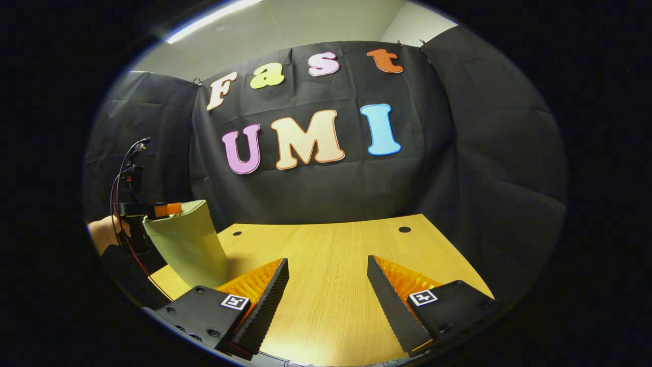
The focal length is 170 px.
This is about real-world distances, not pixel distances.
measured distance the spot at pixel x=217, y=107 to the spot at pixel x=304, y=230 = 45 inches
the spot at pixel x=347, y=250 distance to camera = 21 inches
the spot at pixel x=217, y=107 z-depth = 34 inches
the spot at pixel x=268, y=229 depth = 31 inches
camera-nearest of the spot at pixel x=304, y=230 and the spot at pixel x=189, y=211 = the spot at pixel x=189, y=211
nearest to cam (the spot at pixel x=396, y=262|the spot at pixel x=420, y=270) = the spot at pixel x=420, y=270
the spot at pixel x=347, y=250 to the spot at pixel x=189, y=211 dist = 19 inches
